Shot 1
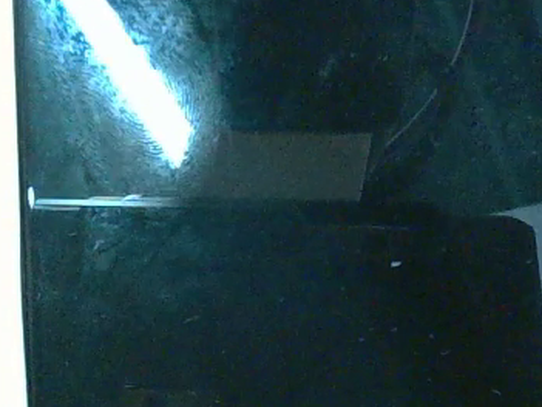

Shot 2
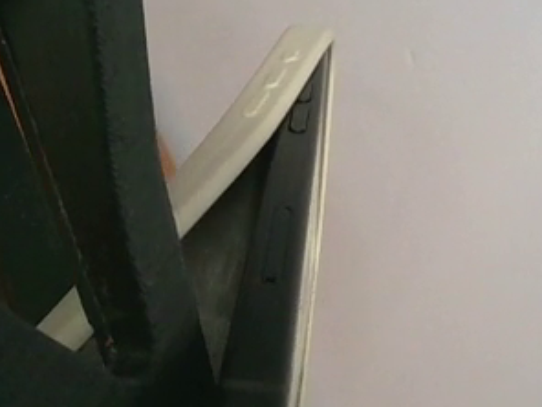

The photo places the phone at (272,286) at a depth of 9.6 cm.
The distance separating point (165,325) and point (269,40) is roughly 43.2 cm.
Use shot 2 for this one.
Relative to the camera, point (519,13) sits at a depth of 41.6 cm.
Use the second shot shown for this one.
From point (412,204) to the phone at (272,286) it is 37.7 cm.
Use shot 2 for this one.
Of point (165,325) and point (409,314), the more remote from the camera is point (409,314).
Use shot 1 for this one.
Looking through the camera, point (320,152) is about 7.0 cm away.
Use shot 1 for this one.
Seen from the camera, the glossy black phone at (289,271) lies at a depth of 7.3 cm.
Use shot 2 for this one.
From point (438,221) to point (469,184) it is 3.0 cm.
